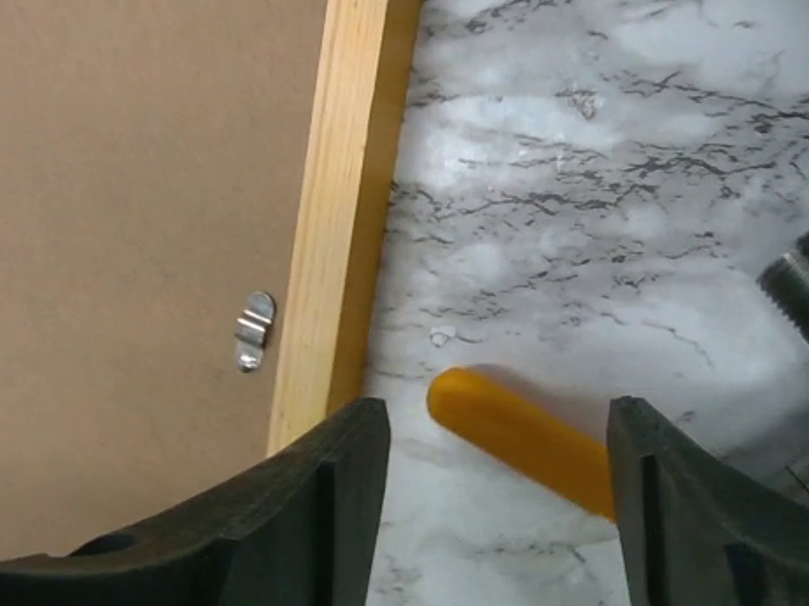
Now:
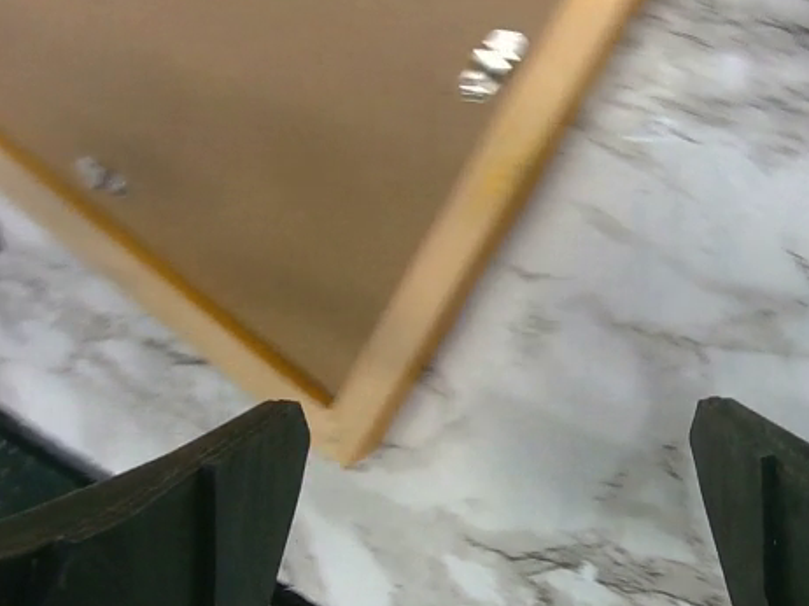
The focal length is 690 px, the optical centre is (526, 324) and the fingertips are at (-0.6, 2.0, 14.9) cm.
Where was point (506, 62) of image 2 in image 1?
[261, 327]
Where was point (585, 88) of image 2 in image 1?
[363, 321]
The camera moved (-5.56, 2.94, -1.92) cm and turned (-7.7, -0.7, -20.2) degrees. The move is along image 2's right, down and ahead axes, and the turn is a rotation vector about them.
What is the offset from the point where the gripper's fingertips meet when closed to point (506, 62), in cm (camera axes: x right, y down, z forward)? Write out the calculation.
Match in image 1: (261, 327)
Lens distortion: small
With the camera's turn undone = (261, 327) rotated by (7.7, 0.7, 20.2) degrees = (298, 144)
Shift in x = 298 - 506 = -208 px
Pixels from centre = 298 - 526 = -228 px
Depth = (focal length · move right - pixels from centre · move ahead) / shift = (690 · (-5.56) - (-228) · (-1.92)) / (-208) = (-3836.4 - 437.76) / (-208) = -4274.16 / (-208) = 20.5 cm
Right of the camera = (x - centre x) · depth / focal length = (506 - 526) · 20.5 / 690 = -0.6 cm
Down from the camera = (y - centre y) · depth / focal length = (62 - 324) · 20.5 / 690 = -7.8 cm
Offset = (right, down, depth) - fingertips = (-0.6, -7.8, 20.5) - (-0.6, 2.0, 14.9) = (0.0, -9.8, 5.6) cm
Would closing now pinch that exact spot? no
